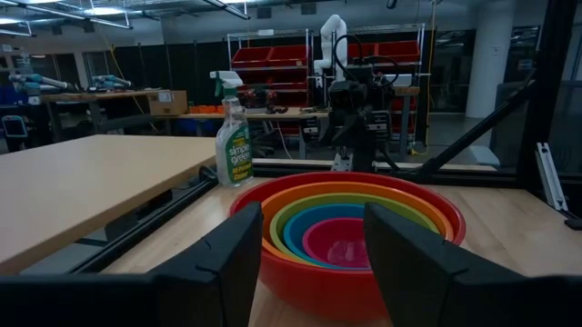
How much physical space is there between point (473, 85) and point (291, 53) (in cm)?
300.1

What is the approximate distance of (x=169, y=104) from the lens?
368.4 centimetres

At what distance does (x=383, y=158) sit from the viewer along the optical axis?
0.81 meters

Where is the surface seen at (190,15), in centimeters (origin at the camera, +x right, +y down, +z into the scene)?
(-182.0, -267.5, 518.8)

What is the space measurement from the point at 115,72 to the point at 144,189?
18.648 feet

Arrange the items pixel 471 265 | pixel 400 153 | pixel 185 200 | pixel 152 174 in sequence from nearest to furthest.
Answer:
1. pixel 471 265
2. pixel 185 200
3. pixel 152 174
4. pixel 400 153

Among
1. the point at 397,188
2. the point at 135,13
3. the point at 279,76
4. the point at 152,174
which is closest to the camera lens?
the point at 397,188

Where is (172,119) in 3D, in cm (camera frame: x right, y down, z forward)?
(-157.6, -61.4, 383.3)

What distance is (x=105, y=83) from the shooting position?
4015mm

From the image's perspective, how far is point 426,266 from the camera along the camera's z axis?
0.223 feet

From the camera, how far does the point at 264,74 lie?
4.49 meters

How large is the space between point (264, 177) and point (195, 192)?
0.21 metres

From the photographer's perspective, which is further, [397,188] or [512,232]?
[512,232]

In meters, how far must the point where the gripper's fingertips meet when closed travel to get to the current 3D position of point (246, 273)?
0.04

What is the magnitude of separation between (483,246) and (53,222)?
0.73m

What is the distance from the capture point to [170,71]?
484.0 cm

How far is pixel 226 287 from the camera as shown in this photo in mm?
61

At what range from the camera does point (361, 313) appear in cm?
25.8

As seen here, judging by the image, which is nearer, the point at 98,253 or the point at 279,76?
the point at 98,253

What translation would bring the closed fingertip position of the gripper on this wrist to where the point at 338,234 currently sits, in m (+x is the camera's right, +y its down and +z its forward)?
(0.053, 0.076, 0.299)

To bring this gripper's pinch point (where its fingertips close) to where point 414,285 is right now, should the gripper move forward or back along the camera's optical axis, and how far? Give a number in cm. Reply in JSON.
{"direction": "back", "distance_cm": 3.6}

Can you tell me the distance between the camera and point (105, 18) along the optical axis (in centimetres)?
517.5

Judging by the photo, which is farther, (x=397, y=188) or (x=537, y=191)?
(x=537, y=191)

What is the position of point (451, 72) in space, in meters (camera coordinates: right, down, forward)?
(2.602, -1.549, 4.801)

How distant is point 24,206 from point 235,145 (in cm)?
44.6

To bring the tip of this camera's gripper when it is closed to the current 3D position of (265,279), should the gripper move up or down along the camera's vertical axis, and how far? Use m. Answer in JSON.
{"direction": "down", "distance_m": 0.088}

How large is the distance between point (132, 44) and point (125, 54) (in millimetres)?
250
